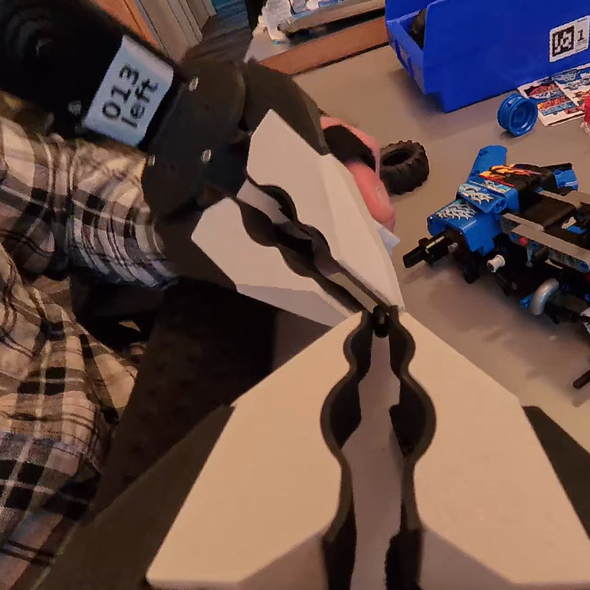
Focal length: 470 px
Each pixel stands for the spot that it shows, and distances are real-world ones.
point (92, 306) to point (418, 239) straight line ... 41.2 centimetres
point (71, 198) compared to point (396, 449), nearer ... Point (396, 449)
point (418, 239) depth value ... 38.0 centimetres
depth reading for point (538, 191) ... 27.3 centimetres
measured depth of point (576, 52) ... 48.4 centimetres
point (288, 450) camera range ... 8.2 centimetres
point (71, 198) to point (576, 52) straight line ... 49.9 centimetres
point (92, 306) camera range ... 61.6 centimetres
